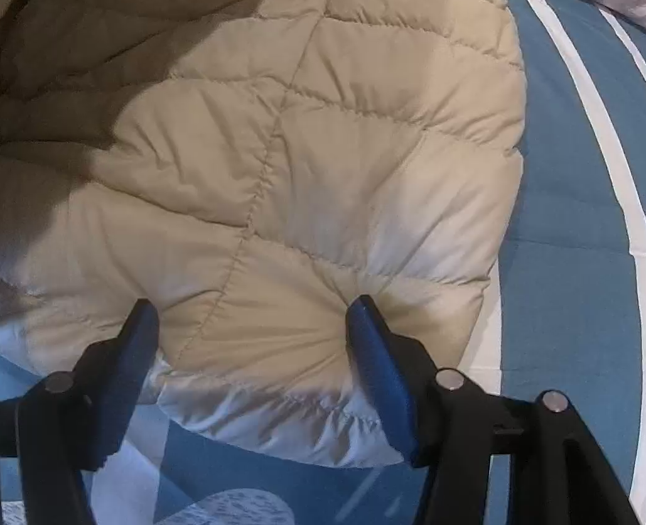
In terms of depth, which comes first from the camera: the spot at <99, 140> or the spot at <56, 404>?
spot at <56, 404>
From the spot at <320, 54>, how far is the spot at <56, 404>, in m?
0.140
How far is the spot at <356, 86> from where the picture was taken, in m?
0.128
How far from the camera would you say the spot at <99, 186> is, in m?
0.117
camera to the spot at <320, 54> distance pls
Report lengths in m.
0.131
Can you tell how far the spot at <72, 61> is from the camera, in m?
0.124
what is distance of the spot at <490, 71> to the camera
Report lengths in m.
0.126
